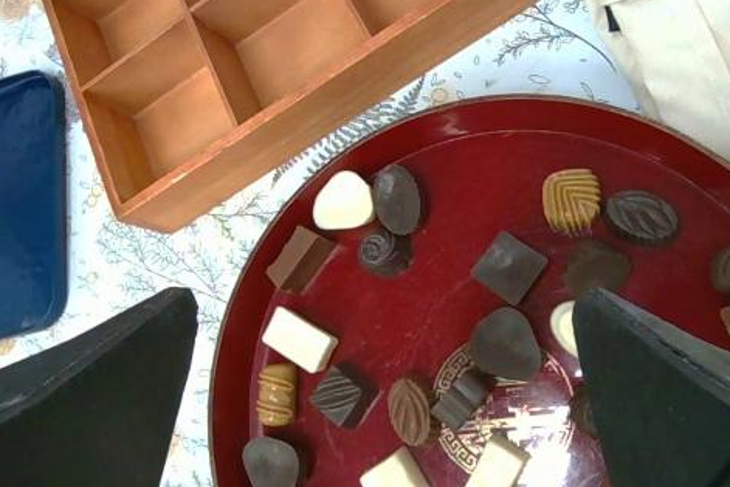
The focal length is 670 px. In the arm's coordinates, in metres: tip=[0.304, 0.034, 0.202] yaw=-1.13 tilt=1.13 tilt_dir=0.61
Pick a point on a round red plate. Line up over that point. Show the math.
Round red plate: at (479, 148)
Where the gripper would land: (516, 341)
Gap right in the image ≈ -0.016 m
Gap up in the image ≈ 0.100 m
Image right, in the arm's axes = (cos(yaw), sin(yaw)) = (cos(-1.13), sin(-1.13)) = (0.427, -0.904)
Image up, in the arm's axes = (-sin(yaw), cos(yaw)) = (0.904, 0.427)
Move = gap right × image right + gap up × image up = -0.016 × (0.427, -0.904) + 0.100 × (0.904, 0.427) = (0.084, 0.057) m
Target = tip + move = (0.304, 0.034) + (0.084, 0.057) = (0.388, 0.091) m
Distance to move = √(0.084² + 0.057²) = 0.102 m
Lined up already (within 0.02 m)? 0.102 ≥ 0.02, so no
